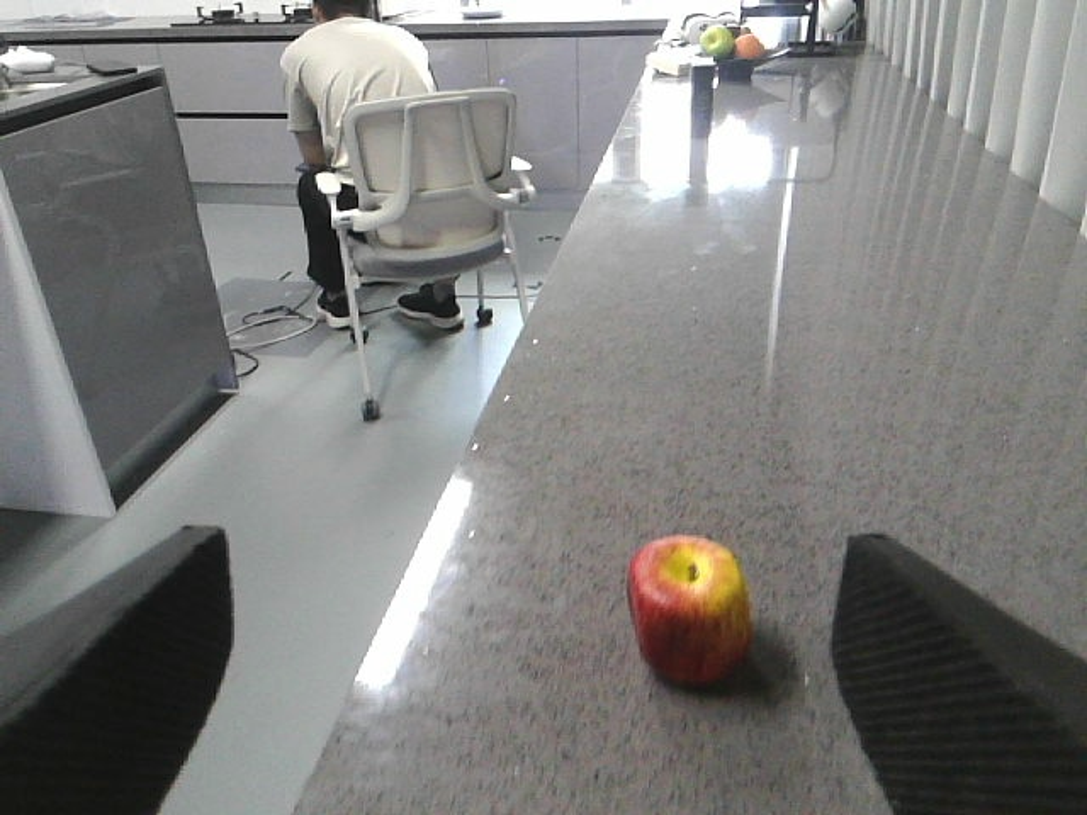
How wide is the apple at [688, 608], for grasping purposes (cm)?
6.2
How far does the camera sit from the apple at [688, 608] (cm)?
43.8
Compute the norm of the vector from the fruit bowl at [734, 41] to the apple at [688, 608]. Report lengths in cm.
205.1
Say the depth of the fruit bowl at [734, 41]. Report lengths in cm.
217.9
